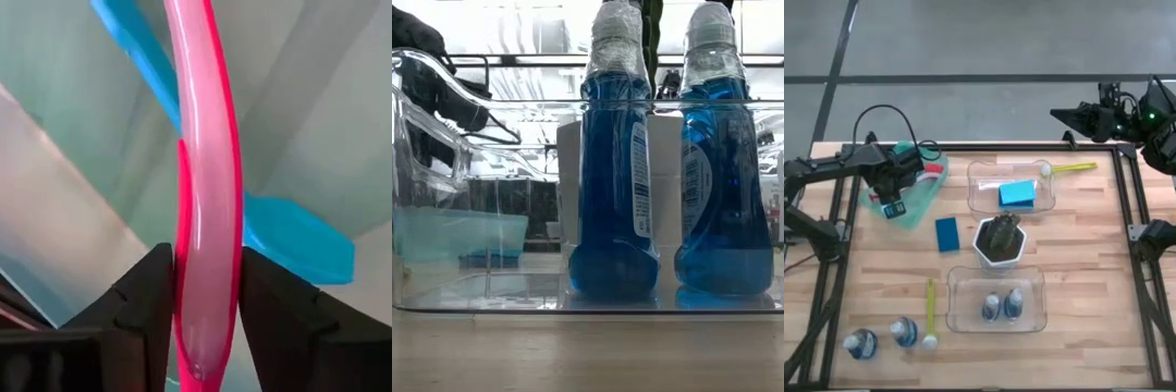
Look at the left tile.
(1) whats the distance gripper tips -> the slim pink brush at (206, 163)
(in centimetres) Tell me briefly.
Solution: The distance separating the slim pink brush at (206, 163) from the fingertips is 3.3 cm.
